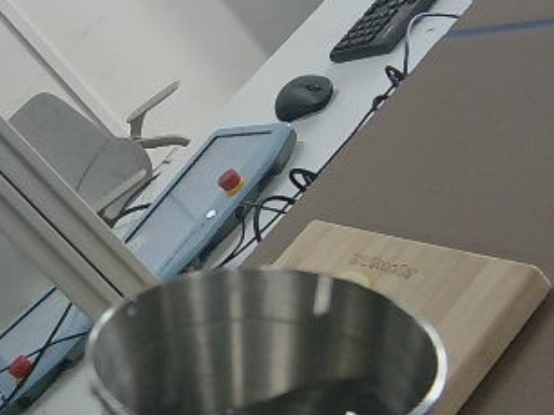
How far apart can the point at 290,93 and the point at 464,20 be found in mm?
418

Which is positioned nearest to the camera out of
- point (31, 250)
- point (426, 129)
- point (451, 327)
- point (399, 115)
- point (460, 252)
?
point (451, 327)

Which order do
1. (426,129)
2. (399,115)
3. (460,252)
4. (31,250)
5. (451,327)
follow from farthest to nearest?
(399,115) → (426,129) → (31,250) → (460,252) → (451,327)

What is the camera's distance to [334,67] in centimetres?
127.3

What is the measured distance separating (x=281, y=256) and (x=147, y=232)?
1.749 feet

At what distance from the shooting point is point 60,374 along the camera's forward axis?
1076 mm

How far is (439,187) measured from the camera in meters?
0.637

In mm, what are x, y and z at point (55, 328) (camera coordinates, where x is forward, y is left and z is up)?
(1126, 300, -165)

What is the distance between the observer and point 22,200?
2.049 feet

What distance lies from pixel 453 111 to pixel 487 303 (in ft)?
0.865

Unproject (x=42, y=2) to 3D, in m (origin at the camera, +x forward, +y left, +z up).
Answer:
(2.508, 0.718, 0.628)

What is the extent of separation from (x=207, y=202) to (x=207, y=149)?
6.94 inches

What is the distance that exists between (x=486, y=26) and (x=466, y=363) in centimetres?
42.2

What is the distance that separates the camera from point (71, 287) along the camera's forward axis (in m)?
0.651

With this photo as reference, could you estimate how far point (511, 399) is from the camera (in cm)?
44.7

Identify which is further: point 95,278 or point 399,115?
point 399,115

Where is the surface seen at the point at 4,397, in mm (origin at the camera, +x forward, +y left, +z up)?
(1066, 350, -245)

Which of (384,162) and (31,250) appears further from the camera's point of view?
(384,162)

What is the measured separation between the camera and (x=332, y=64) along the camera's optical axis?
1.285 m

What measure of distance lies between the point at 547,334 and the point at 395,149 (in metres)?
0.287

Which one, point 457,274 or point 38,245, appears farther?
point 38,245

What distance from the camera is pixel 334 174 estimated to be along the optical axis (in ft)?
2.500

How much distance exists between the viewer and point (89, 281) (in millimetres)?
656
